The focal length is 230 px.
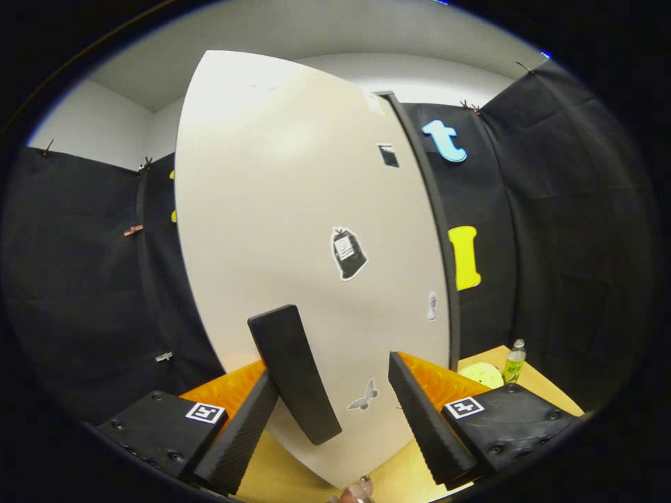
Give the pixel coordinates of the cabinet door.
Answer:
(301, 230)

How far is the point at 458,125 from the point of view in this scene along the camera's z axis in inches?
36.57

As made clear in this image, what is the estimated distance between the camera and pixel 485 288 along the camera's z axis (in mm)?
921

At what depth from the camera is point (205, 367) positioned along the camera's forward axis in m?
0.80

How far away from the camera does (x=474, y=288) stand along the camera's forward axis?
92.3cm

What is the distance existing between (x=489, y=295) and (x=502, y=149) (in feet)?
2.92

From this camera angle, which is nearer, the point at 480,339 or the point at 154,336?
the point at 154,336

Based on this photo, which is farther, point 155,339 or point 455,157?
point 455,157

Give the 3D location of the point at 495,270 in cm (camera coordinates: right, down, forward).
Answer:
(77.5, 9.4, 91.7)

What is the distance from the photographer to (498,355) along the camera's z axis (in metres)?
0.68

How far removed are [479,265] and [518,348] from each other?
535 mm

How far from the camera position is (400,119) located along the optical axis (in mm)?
355

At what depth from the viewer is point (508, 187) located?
89.5cm

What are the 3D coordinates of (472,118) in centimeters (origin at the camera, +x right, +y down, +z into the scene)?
(78.9, -89.8, 93.0)

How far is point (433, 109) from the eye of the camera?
0.94m

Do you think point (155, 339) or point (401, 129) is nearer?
point (401, 129)

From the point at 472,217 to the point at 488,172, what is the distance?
0.32m

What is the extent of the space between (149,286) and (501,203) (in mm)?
1757
